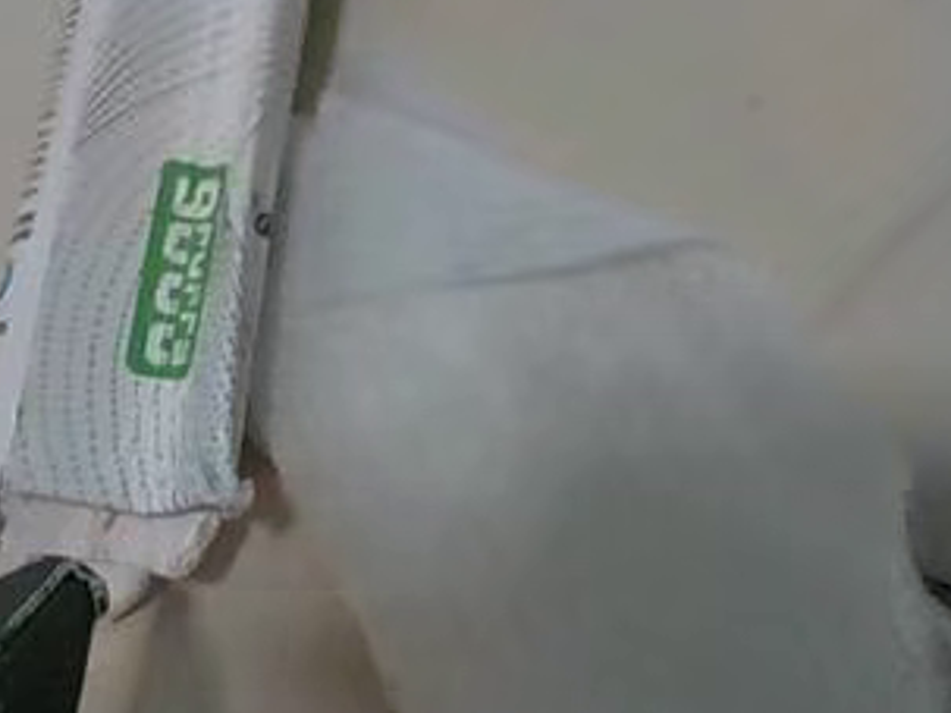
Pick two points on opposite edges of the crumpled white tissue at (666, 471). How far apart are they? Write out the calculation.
Real size: about 4.5 cm
Edges: (357, 623), (842, 385)
Size in the image = sqrt((842 - 357)^2 + (623 - 385)^2) = 540 px
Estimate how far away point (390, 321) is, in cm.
11.4
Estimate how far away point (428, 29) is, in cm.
15.1
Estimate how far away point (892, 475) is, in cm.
10.0
